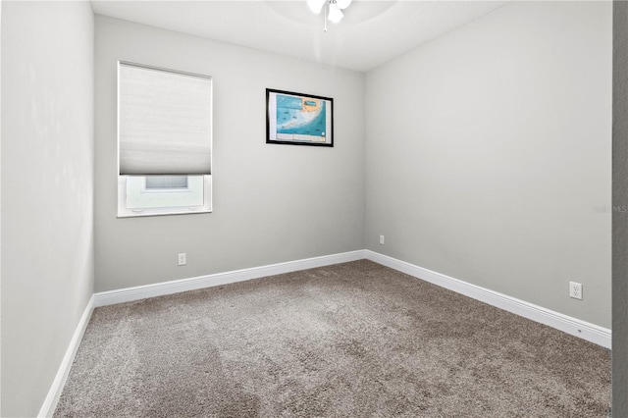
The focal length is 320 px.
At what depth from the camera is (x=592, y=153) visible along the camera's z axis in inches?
88.8

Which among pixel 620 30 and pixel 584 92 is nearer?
pixel 620 30

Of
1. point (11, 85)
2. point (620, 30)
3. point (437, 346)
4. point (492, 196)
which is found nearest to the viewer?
point (620, 30)

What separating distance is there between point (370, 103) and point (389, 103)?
371 mm

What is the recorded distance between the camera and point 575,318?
2379 millimetres

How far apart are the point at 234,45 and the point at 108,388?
332cm

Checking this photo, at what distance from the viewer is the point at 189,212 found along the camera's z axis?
3.34 metres

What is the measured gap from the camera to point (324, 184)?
4.22 metres

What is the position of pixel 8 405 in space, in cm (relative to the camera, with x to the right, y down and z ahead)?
(-108, 70, 112)

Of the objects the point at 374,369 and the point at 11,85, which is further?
the point at 374,369

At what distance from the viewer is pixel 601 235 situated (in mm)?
2234

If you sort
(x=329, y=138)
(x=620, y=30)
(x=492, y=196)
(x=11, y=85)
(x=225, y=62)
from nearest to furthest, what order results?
(x=620, y=30) → (x=11, y=85) → (x=492, y=196) → (x=225, y=62) → (x=329, y=138)

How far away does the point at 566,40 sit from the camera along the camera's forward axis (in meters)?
2.36

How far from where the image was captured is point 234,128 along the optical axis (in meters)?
3.54

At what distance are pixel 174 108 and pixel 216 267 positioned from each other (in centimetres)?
174

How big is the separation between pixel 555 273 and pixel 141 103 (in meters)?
3.94

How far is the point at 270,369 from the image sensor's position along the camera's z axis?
1959 mm

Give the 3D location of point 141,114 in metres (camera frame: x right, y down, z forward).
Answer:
(-1.67, -0.92, 3.05)

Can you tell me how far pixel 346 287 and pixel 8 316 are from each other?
109 inches

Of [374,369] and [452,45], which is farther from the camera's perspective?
[452,45]

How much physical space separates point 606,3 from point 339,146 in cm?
276

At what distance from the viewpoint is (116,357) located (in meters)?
2.09

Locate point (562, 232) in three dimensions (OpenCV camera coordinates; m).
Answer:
(1.93, 0.18, 2.45)
